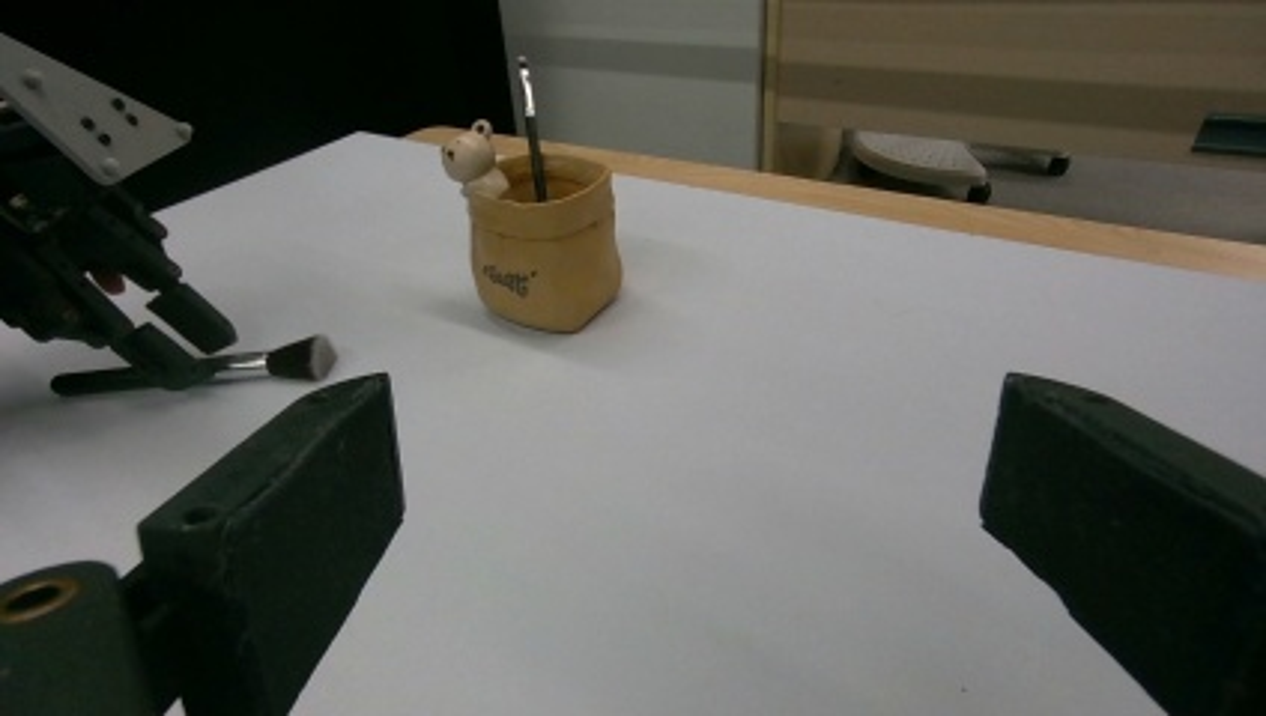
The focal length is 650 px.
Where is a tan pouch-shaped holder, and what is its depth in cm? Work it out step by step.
Pixel: (547, 269)
Edges: (471, 246), (612, 239)
Size in the image = √((612 − 471)² + (246 − 239)²) = 141 px
Real size ≈ 7.4 cm
Depth = focal length × real size ÷ size in the image = 650 × 7.4 ÷ 141 = 34.1 cm
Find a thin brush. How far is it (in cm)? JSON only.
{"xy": [300, 362], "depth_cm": 33.3}
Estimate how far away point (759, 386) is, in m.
0.307
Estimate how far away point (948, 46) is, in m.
1.267
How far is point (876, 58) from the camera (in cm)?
135.0
